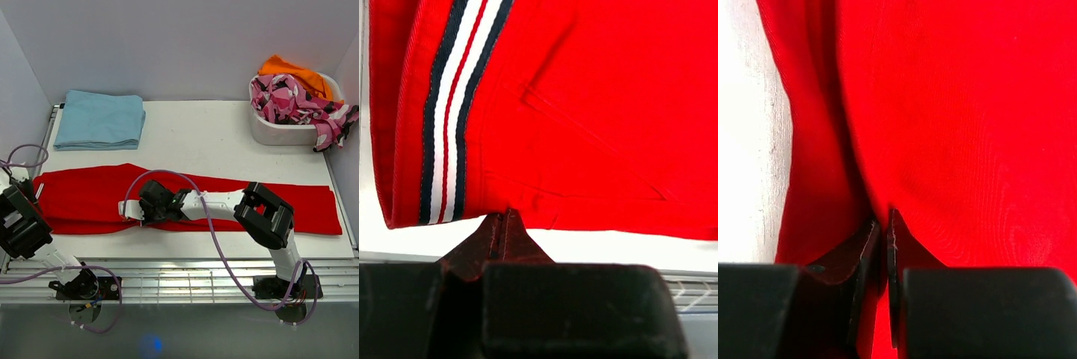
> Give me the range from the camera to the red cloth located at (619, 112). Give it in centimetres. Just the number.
18.3
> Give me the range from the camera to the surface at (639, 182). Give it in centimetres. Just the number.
22.7
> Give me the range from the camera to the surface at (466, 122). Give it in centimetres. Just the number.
15.0
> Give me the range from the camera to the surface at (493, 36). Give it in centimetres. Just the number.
13.2
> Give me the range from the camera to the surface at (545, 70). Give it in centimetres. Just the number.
15.4
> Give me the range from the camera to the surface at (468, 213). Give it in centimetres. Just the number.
15.6
